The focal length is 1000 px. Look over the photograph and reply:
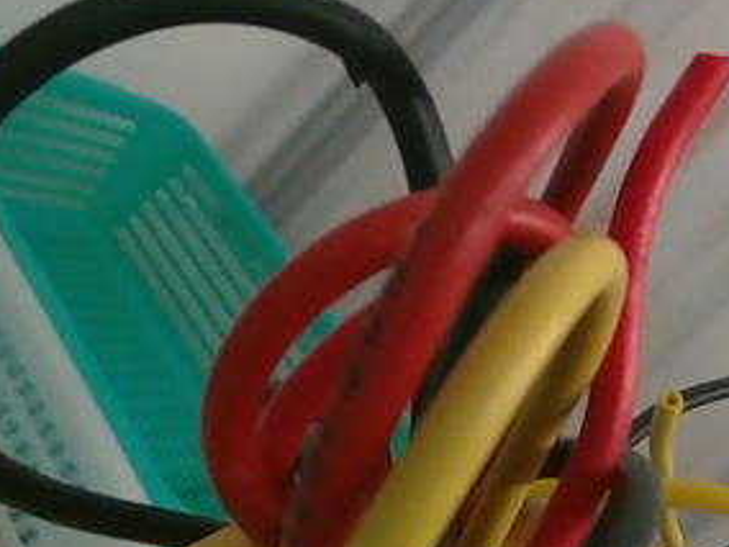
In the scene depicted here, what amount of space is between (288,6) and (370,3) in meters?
0.900

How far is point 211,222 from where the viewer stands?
72.7 cm

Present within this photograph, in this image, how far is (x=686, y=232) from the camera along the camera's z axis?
80.7 cm

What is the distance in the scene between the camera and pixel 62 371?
1.425ft

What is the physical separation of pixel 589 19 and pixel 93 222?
44.9 cm

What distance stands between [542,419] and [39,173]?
0.671 m

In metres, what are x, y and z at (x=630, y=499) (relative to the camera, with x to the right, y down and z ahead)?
(0.017, 0.014, 0.064)

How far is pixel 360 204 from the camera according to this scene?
0.954 m

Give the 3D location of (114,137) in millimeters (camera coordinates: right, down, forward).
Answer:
(-179, -98, 719)

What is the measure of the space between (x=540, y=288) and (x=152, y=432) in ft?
1.961

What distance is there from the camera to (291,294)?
0.237ft

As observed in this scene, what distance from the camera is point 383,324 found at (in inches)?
2.27

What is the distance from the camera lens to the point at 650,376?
0.815m

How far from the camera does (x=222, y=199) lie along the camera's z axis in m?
0.727

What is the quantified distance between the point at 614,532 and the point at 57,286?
2.118ft

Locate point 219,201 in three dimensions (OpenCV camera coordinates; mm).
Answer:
(-104, -53, 728)

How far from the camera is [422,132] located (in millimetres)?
87

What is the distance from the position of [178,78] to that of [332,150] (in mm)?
162
